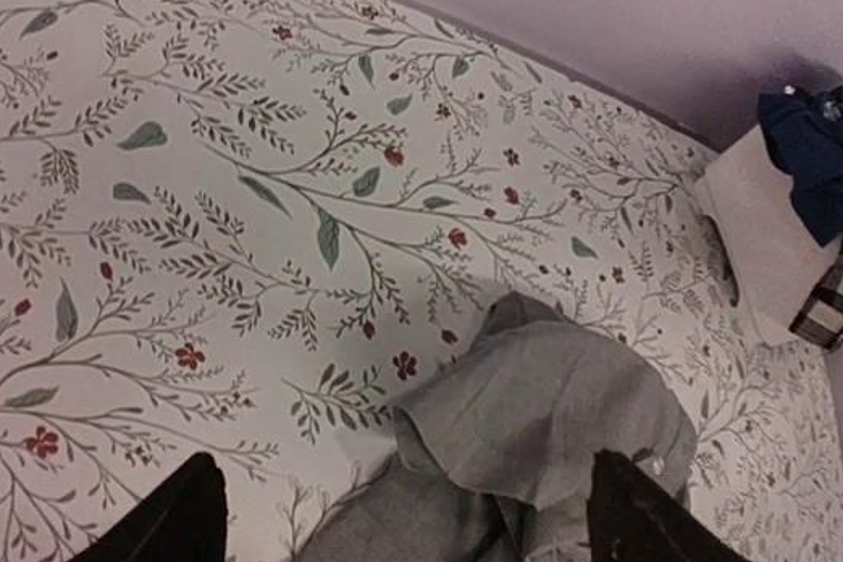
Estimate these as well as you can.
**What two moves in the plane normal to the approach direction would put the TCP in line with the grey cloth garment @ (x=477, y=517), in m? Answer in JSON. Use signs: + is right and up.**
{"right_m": 0.040, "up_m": -0.194}

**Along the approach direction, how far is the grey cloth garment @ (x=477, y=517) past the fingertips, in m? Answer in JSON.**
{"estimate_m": 0.113}

